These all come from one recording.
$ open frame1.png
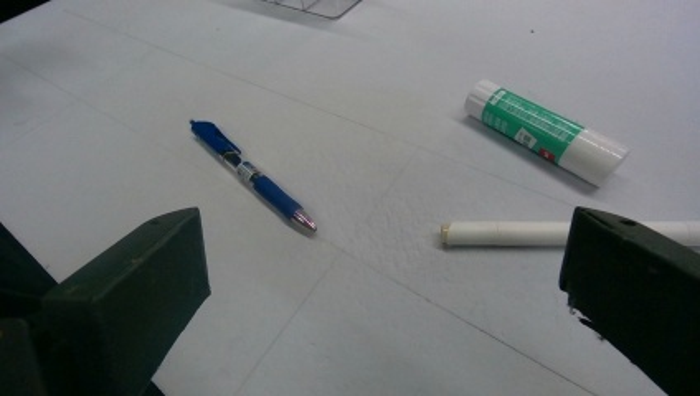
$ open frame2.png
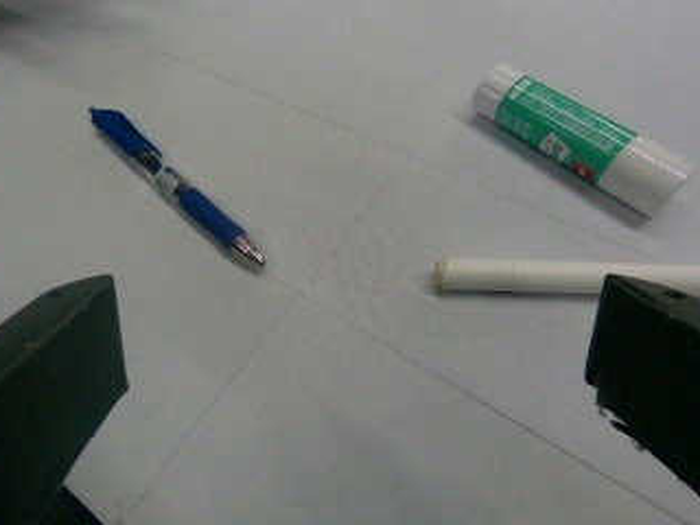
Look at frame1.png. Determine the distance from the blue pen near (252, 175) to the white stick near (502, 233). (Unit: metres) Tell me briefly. Around 0.158 meters, point to point.
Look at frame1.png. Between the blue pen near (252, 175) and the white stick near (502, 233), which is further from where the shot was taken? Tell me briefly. The farther one is the blue pen.
